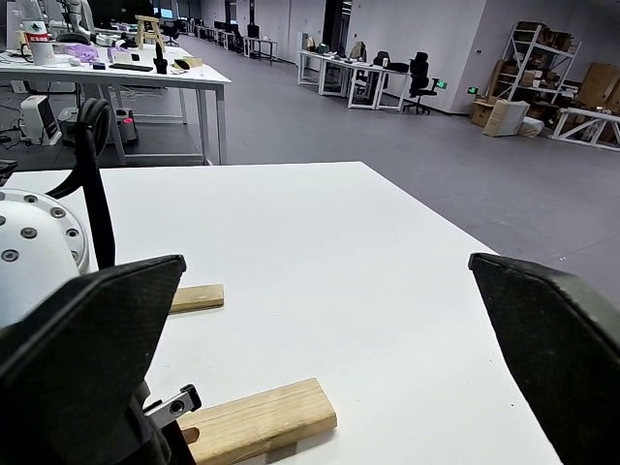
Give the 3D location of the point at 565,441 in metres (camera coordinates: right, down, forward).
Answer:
(0.052, 0.042, 0.062)

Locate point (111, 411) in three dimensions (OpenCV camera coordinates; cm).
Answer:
(-4.7, 3.7, 6.5)

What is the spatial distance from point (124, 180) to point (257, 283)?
343 millimetres

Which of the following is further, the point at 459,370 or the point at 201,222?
the point at 201,222

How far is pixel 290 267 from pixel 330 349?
0.121 metres

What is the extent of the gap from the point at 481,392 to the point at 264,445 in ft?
0.598

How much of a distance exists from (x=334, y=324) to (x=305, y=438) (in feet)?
0.353

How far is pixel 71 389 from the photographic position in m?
0.053

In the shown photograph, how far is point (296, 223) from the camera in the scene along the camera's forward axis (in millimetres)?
441

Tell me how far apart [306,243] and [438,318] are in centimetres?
18.8

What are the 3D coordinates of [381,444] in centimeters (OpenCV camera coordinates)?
(4.2, 14.3, 21.2)

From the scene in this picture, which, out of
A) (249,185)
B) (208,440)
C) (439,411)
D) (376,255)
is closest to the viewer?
(208,440)

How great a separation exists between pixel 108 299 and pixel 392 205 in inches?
19.21

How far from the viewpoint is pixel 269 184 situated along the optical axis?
53.5 cm

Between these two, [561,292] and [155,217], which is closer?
[561,292]

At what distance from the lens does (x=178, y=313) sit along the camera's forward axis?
0.288m

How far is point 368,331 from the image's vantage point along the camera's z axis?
29.1 centimetres

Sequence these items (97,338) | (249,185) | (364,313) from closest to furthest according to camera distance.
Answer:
1. (97,338)
2. (364,313)
3. (249,185)

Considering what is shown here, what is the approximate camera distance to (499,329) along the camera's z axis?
0.085 metres

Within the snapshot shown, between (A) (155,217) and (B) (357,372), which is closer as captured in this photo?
(B) (357,372)

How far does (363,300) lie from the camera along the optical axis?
0.325 m

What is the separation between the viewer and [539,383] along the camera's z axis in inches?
2.71

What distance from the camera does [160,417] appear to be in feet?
0.453
